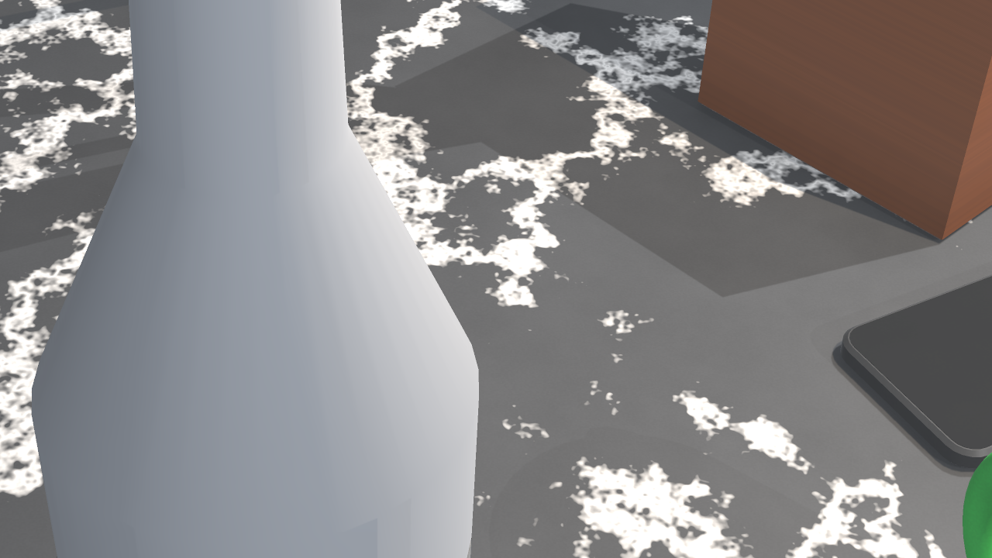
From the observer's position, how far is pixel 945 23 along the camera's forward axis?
59.0cm

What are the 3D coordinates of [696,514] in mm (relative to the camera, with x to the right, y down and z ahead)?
(62, 72, 524)

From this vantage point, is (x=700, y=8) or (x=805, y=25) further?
(x=700, y=8)

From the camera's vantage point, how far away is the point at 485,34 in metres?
0.733

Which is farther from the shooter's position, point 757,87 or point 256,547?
point 757,87

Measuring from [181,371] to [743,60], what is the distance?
44.8 cm

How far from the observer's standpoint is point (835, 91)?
2.100 feet

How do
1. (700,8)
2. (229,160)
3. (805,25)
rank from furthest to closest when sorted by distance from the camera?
1. (700,8)
2. (805,25)
3. (229,160)

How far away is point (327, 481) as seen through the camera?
10.36 inches

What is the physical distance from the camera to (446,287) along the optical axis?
1.975 feet

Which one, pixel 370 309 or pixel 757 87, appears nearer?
pixel 370 309

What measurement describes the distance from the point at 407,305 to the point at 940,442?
1.049ft

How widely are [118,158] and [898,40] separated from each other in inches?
11.60

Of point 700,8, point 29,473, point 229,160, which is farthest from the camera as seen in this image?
point 700,8

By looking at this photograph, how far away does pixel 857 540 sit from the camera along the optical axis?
0.518 m

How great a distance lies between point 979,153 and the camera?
61.7cm

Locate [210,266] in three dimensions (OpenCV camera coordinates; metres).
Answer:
(-0.042, -0.002, 0.250)

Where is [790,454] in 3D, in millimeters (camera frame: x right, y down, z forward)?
(94, 56, 546)

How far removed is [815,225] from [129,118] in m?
0.271

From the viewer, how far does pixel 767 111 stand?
0.670 m

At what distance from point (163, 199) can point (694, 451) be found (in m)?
0.322

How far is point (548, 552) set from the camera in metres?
0.509

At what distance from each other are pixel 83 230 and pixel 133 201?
0.375 m
